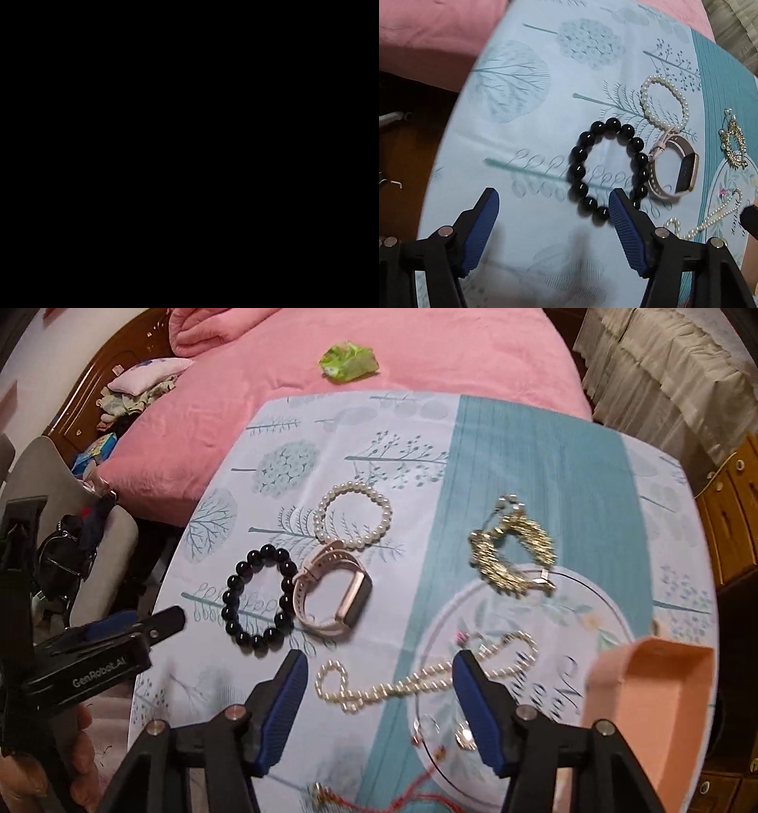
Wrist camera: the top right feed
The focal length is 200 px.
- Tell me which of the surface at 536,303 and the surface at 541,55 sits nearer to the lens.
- the surface at 536,303
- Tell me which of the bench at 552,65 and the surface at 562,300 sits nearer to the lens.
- the surface at 562,300
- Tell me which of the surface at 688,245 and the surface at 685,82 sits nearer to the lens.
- the surface at 688,245
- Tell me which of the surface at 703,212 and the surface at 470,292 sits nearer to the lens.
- the surface at 470,292
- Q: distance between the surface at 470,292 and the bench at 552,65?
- 246 millimetres
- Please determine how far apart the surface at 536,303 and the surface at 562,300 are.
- 25 millimetres
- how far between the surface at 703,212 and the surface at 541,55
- 269 millimetres
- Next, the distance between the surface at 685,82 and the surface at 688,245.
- 243 millimetres
